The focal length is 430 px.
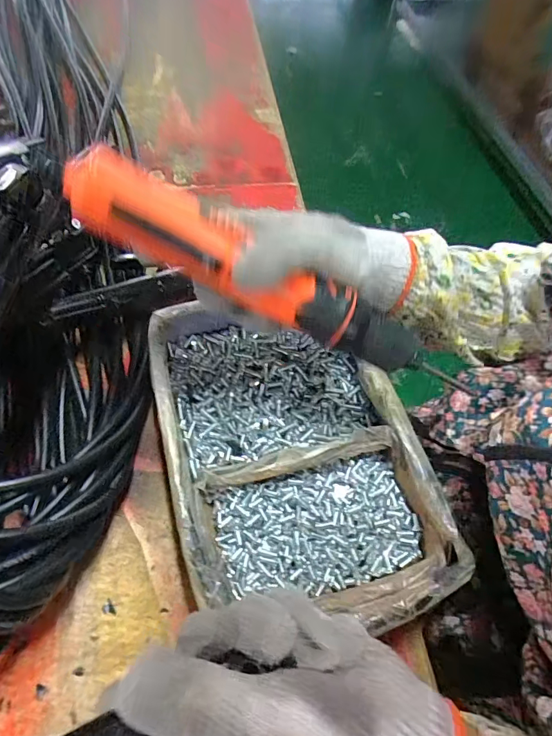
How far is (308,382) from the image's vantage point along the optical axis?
371mm

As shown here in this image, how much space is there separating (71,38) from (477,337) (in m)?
0.64

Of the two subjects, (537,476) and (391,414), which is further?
(391,414)

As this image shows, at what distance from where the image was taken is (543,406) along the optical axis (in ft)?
0.78

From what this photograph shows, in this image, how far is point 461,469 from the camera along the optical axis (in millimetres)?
346

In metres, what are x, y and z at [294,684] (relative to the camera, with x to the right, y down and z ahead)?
(0.008, 0.135, 0.185)

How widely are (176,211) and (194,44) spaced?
1.924 feet

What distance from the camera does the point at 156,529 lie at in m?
0.32

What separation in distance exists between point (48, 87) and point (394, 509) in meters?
0.60

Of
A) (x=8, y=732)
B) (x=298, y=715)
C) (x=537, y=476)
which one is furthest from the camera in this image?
(x=8, y=732)

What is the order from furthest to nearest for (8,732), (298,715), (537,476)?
1. (8,732)
2. (537,476)
3. (298,715)

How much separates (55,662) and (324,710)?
19.4cm

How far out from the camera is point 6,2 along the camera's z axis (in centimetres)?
58.7

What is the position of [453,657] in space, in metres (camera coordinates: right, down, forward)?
(0.119, 0.194, 0.291)

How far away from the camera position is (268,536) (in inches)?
12.09

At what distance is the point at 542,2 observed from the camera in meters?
1.69

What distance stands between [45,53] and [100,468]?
0.55m

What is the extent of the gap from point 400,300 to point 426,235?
0.159 feet

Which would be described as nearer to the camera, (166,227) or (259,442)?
(166,227)

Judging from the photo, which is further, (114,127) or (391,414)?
(114,127)

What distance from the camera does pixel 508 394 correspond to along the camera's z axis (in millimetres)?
314

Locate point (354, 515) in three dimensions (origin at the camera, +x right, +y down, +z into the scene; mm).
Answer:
(57, 108, 317)

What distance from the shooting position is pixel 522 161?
1555 millimetres
